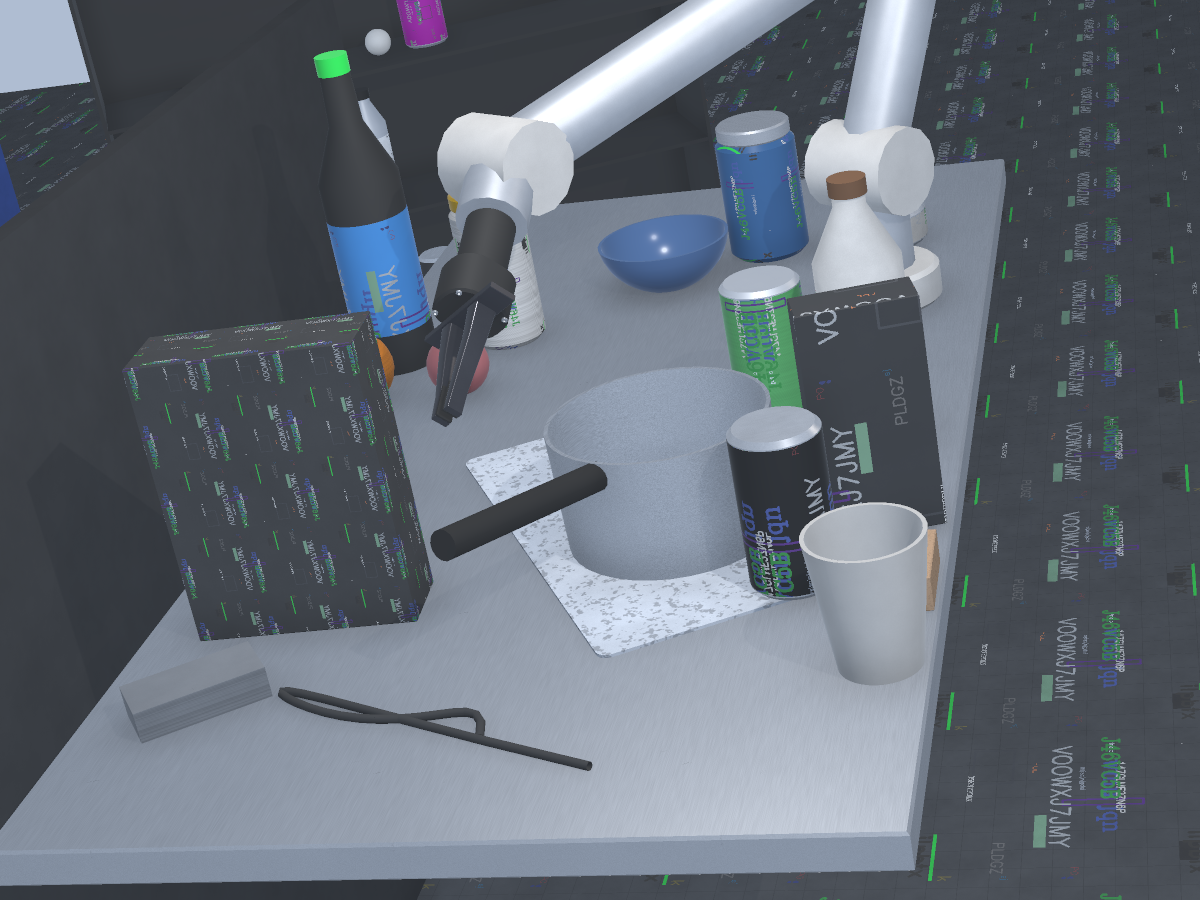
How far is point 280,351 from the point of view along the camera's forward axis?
4.887 feet

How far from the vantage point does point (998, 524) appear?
301.5 centimetres

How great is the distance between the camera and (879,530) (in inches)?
55.22

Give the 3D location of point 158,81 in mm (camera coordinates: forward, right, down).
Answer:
(3325, -682, -569)

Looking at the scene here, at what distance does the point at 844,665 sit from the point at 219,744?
426mm

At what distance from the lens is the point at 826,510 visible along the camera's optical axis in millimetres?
1478

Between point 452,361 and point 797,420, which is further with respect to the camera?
point 452,361

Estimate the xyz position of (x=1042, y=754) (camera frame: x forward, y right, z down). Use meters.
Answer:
(2.487, 0.511, 0.352)

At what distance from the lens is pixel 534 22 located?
3314 mm

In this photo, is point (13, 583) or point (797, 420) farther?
point (13, 583)

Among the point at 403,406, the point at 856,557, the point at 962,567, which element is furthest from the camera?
the point at 962,567

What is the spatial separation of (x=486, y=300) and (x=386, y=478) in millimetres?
215

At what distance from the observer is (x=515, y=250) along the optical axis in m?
2.00

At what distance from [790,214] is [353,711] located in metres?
0.84

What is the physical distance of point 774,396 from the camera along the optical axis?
1740 mm

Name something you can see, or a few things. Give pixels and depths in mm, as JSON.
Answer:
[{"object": "bowl", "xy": [665, 244], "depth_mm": 2166}, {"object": "bottle", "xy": [370, 223], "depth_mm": 1967}]

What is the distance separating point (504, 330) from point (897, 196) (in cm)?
39.0

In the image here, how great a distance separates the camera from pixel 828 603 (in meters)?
1.36
